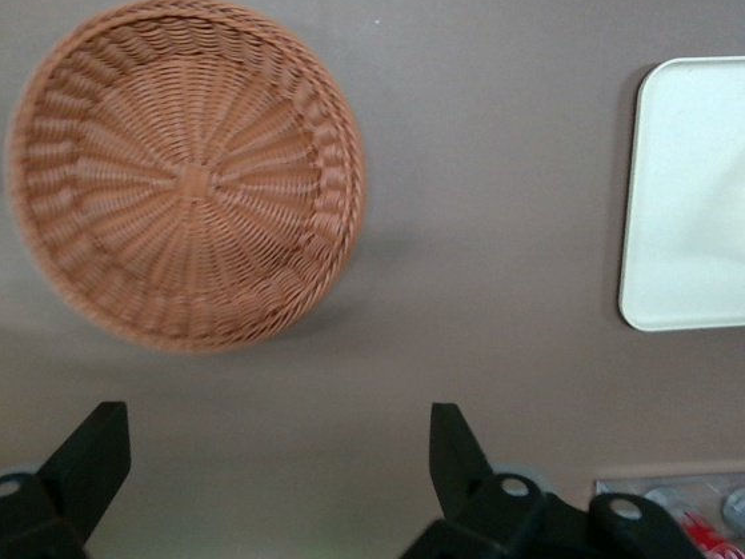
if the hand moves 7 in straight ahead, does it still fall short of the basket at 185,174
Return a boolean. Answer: true
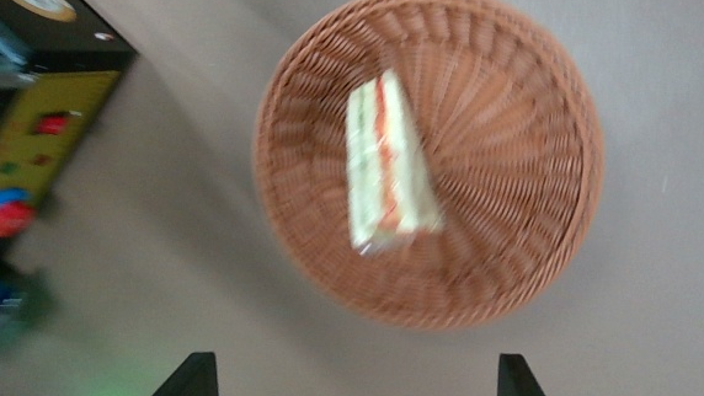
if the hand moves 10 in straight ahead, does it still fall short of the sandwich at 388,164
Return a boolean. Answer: false
